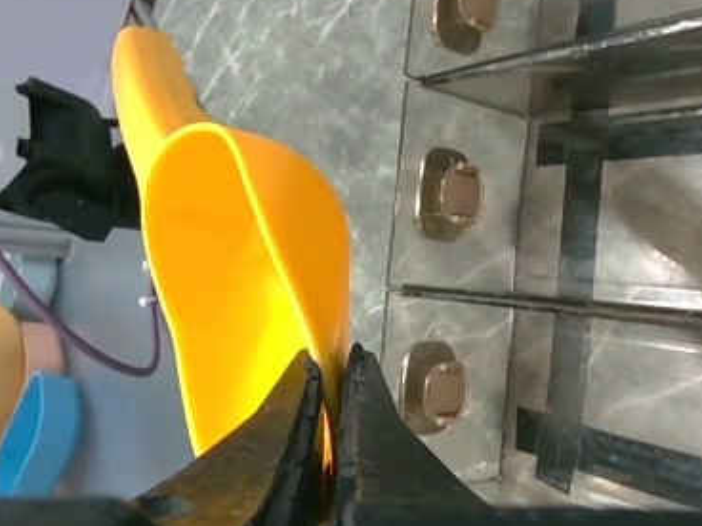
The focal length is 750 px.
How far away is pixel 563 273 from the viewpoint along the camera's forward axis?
0.978ft

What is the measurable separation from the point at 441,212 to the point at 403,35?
0.14 meters

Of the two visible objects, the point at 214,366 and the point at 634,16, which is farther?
the point at 634,16

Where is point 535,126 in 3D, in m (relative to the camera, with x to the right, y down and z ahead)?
(0.078, -0.058, 0.317)

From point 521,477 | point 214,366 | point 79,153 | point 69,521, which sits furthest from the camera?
point 79,153

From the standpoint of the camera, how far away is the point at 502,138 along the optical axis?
31.2 cm

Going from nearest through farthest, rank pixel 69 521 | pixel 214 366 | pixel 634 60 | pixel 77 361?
pixel 69 521 < pixel 214 366 < pixel 634 60 < pixel 77 361

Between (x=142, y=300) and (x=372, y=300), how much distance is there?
0.32 m

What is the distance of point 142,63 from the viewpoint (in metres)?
0.26

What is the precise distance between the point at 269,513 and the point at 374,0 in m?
0.39

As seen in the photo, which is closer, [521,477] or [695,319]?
[695,319]

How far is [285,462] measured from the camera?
0.290 feet

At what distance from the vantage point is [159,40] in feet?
0.93

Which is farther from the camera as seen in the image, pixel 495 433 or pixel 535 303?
pixel 495 433

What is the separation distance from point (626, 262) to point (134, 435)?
494mm

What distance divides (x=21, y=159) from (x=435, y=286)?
30.1cm

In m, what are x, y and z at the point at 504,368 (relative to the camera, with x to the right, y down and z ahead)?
(0.066, 0.045, 0.320)

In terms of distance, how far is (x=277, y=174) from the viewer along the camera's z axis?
0.17m

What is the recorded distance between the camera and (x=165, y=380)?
1.979 feet

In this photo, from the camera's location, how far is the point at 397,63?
1.318 ft

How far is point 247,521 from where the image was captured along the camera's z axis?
0.07m

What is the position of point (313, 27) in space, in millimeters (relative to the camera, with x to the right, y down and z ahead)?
(-23, -148, 475)

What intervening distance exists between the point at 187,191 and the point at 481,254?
14.4 cm
